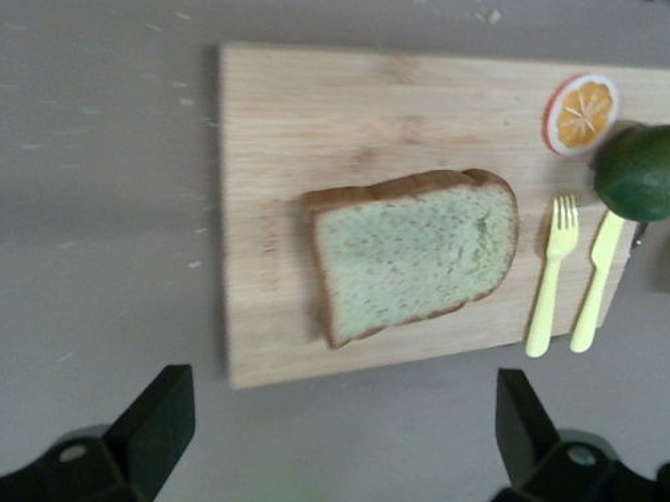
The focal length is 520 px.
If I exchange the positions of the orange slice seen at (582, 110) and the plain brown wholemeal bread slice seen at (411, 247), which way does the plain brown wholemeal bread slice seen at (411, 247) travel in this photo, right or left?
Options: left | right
right
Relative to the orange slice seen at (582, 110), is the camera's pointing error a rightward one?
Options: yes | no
no
